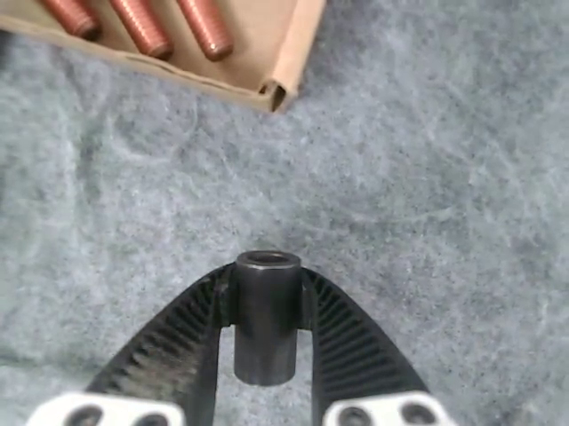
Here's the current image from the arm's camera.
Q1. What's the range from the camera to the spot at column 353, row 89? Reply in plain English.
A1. I'd estimate 12.7 centimeters.

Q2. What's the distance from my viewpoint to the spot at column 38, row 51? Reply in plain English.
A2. Its depth is about 12.3 centimeters.

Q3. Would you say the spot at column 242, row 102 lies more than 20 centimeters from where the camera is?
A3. Nope

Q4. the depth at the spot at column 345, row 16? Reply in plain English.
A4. Roughly 12.7 centimeters from the viewpoint.

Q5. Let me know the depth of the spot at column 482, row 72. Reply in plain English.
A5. 12.9 centimeters, roughly.

